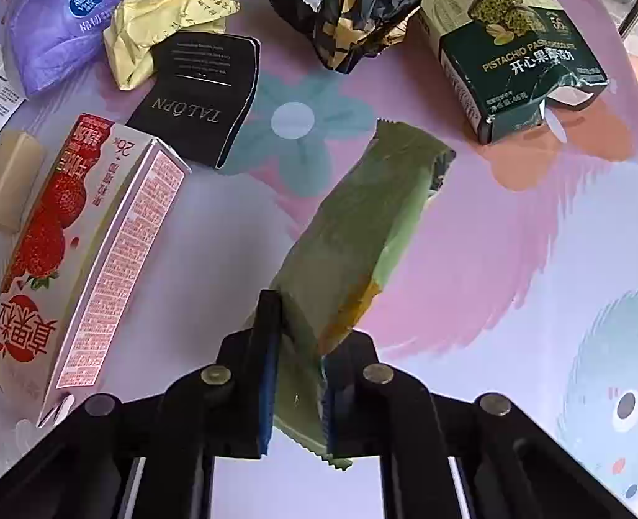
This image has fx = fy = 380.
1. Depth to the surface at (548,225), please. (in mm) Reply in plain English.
The surface at (548,225) appears at a camera distance of 177 millimetres.
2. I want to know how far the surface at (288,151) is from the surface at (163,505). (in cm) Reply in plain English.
As the crow flies, the surface at (288,151) to the surface at (163,505) is 17.1 centimetres.
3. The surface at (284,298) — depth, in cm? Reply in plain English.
The surface at (284,298) has a depth from the camera of 10.9 centimetres.
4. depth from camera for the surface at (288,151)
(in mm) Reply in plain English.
The surface at (288,151) sits 189 millimetres from the camera.
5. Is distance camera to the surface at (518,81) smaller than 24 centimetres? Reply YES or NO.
YES
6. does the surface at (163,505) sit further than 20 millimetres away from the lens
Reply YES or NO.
YES
